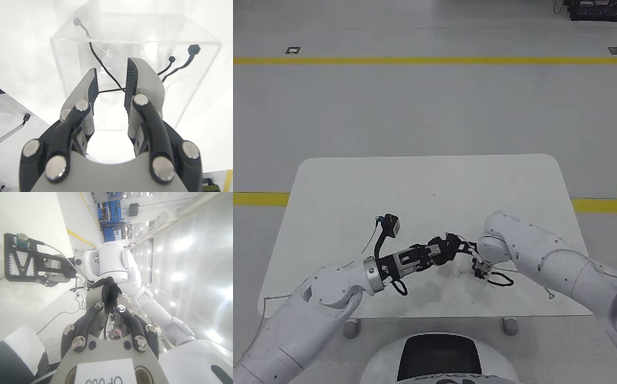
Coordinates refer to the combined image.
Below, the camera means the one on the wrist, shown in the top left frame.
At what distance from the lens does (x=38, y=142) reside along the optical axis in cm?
7.6

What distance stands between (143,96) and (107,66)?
0.07m

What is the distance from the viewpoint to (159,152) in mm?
69

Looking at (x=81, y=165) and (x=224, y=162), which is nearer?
(x=81, y=165)

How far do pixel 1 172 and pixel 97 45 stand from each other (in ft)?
11.32

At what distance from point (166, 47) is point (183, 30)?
20 mm

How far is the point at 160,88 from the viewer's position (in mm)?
97

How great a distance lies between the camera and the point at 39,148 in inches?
2.97

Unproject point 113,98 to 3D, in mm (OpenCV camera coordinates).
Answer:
(-4, 0, 183)

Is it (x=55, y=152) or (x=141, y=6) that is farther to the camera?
(x=141, y=6)

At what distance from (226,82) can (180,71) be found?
0.05 m

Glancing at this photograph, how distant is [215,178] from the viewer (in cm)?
255.7

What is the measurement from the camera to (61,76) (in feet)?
0.51

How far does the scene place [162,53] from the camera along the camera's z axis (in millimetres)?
131

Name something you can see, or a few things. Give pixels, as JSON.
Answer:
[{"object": "black zip tie strap", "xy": [99, 63]}, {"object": "clear plastic block", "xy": [191, 89]}]

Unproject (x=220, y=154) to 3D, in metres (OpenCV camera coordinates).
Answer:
(0.191, 0.101, 0.295)

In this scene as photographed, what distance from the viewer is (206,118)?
21.0cm

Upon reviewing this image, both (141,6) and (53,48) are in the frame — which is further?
(53,48)
